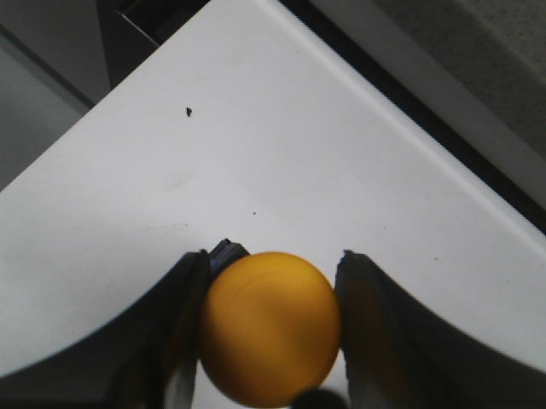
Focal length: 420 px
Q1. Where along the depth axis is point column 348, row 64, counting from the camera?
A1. 32.5 cm.

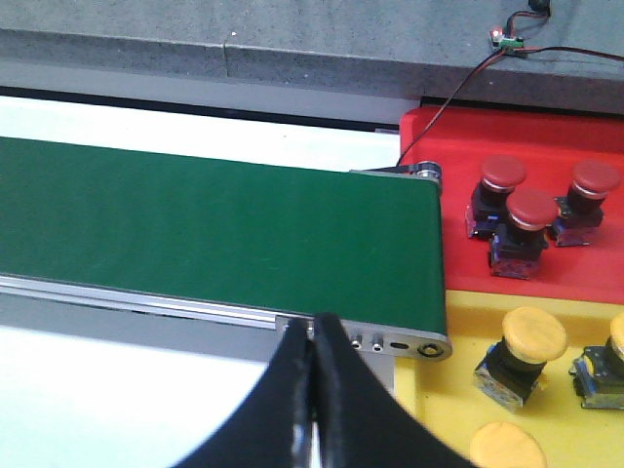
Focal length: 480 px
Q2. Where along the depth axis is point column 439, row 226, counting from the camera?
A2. 37.0 cm.

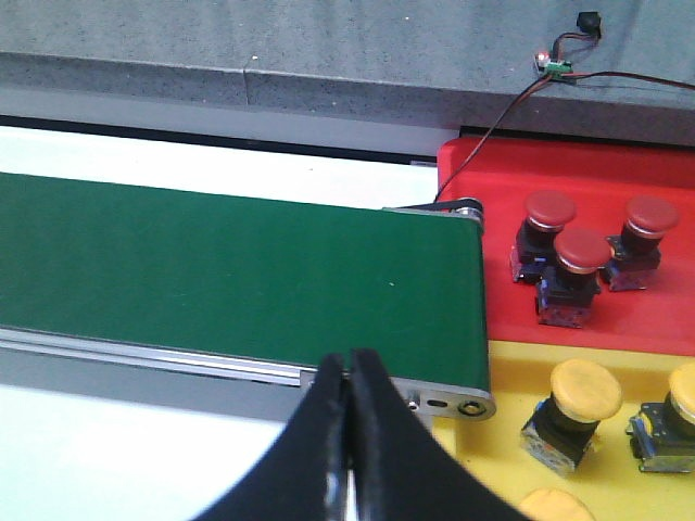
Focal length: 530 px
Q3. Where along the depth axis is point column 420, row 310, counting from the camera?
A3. 34.6 cm.

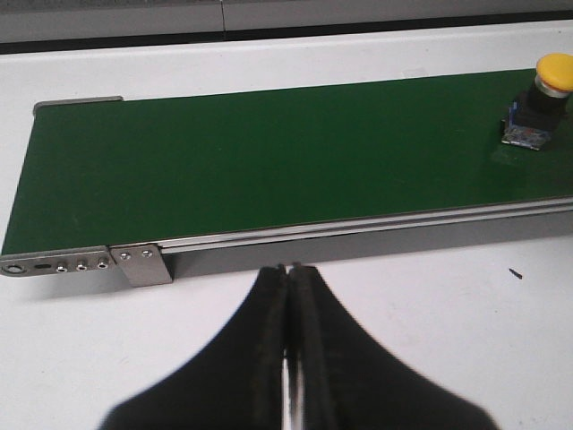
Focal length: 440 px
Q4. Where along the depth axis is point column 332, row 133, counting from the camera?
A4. 38.4 cm.

